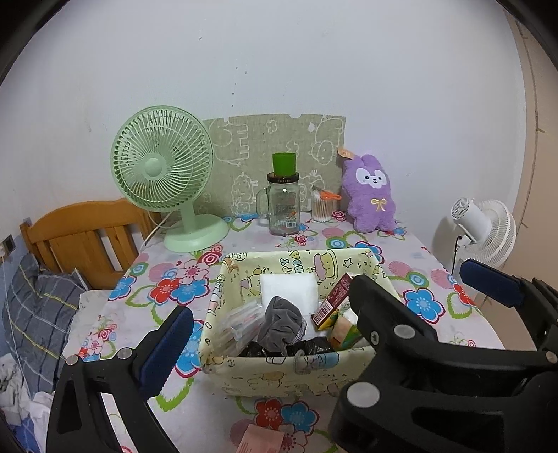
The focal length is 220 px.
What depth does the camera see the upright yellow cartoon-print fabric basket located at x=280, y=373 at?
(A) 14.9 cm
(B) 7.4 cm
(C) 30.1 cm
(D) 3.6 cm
A
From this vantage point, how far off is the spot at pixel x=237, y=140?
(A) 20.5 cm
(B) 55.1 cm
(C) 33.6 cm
B
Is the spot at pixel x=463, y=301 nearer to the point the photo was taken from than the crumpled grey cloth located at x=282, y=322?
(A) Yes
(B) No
B
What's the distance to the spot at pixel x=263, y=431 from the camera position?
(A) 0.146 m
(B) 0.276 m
A
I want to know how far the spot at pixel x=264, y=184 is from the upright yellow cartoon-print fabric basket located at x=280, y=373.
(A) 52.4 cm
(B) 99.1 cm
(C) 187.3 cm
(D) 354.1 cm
A
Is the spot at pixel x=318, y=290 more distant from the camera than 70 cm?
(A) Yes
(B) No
B
